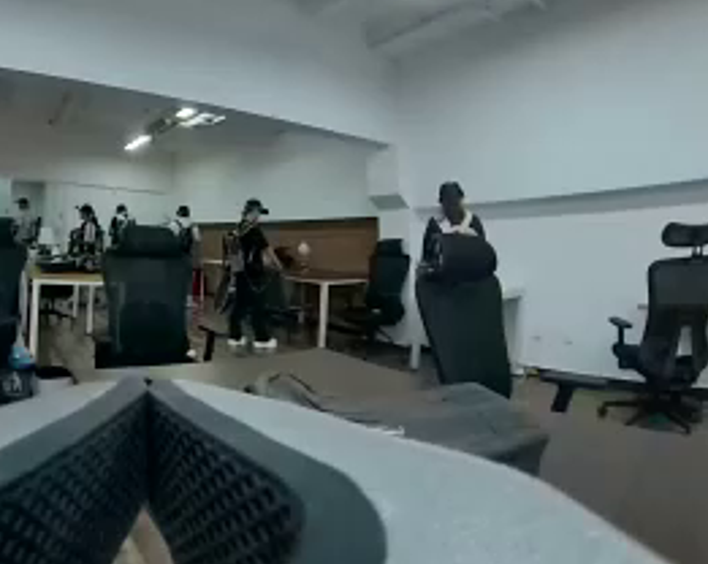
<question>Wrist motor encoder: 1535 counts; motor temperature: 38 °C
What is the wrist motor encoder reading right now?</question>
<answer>1535 counts</answer>
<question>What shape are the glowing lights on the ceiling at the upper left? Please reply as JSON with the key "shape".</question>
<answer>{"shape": "long rectangle"}</answer>
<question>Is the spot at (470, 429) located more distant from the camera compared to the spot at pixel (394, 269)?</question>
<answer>nope</answer>
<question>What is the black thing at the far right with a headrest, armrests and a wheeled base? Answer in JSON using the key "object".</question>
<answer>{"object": "office chair"}</answer>
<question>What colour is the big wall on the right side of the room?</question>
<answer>The wall on the right is white.</answer>
